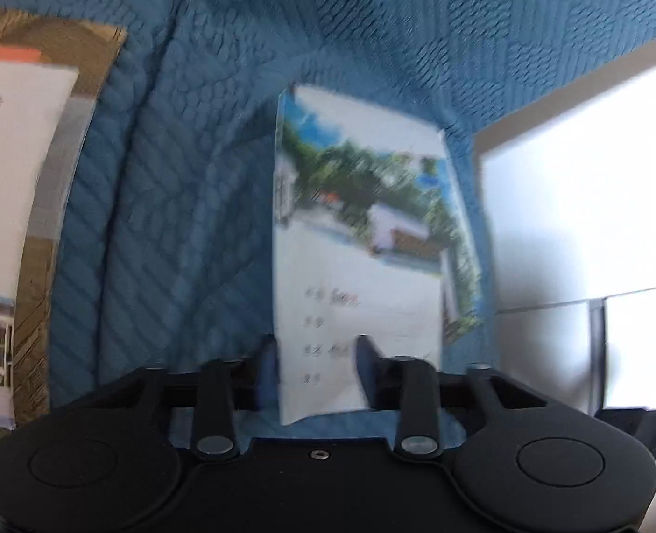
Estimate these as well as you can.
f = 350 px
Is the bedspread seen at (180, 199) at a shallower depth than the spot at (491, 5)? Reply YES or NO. YES
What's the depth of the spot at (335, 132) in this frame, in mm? ~252 millimetres
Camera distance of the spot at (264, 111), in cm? ~21.5 centimetres
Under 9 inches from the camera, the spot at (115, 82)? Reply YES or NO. YES
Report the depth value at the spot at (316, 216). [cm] ~22.5 centimetres
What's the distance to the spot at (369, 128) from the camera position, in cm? ~27.9 centimetres
